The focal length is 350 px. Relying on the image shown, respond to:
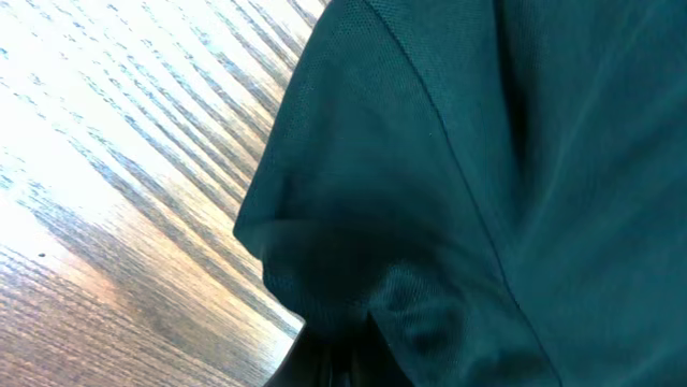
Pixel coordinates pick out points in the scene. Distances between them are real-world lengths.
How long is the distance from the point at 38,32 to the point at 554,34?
7.12 inches

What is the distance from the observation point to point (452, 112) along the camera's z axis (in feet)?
0.451

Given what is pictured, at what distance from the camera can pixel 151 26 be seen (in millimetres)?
113

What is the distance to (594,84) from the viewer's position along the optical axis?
0.473ft

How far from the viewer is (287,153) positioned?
13.0 centimetres

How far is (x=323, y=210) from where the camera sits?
0.139 meters

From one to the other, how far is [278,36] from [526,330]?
18.1 centimetres

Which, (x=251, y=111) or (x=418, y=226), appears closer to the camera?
(x=251, y=111)

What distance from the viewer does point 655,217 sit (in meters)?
0.169

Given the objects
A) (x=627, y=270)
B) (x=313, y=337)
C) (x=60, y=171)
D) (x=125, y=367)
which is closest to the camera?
(x=313, y=337)

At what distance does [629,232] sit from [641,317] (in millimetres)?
53

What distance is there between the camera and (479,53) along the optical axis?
0.133 metres

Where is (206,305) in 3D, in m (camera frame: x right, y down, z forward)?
(-0.056, 0.045, 0.141)

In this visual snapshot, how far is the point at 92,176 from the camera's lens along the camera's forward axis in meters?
0.121

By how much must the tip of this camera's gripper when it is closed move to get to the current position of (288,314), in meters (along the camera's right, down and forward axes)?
(-0.023, 0.017, 0.053)

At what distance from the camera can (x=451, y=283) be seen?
0.159m

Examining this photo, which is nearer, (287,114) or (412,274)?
(287,114)

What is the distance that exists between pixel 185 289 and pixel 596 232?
0.188 meters

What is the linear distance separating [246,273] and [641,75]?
0.185 meters

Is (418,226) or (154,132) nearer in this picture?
(154,132)

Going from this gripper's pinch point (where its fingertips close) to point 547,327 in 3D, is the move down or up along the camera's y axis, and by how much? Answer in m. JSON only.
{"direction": "down", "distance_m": 0.035}

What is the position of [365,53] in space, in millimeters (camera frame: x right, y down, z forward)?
(8, -51, 126)

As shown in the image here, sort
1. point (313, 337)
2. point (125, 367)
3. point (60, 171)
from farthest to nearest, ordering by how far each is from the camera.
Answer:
point (125, 367) → point (60, 171) → point (313, 337)

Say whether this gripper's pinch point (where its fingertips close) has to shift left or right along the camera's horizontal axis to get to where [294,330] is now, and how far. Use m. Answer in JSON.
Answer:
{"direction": "left", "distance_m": 0.021}

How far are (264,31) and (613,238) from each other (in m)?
0.184

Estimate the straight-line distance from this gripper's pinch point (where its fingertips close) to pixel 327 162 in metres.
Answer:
0.060

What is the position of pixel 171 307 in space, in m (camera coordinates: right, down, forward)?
(-0.069, 0.045, 0.138)
